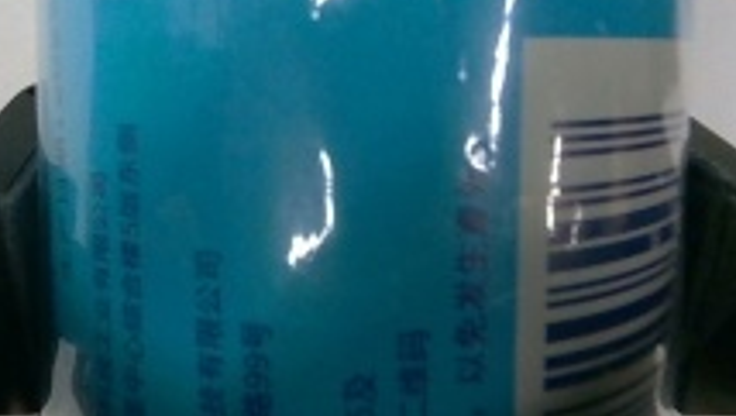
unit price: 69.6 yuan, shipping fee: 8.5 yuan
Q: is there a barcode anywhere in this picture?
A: yes, there's a barcode on the right side.
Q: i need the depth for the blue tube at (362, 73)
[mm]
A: It's about 57 millimetres away.
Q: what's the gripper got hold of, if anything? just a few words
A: a shiny blue package
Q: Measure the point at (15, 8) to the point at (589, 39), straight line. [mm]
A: Straight line: 82 millimetres.
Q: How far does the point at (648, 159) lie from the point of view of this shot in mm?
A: Depth: 68 millimetres.
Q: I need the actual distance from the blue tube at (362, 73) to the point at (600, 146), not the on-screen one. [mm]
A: About 21 millimetres.
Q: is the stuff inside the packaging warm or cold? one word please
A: unknown
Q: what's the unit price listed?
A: the unit price is 69.6 yuan.
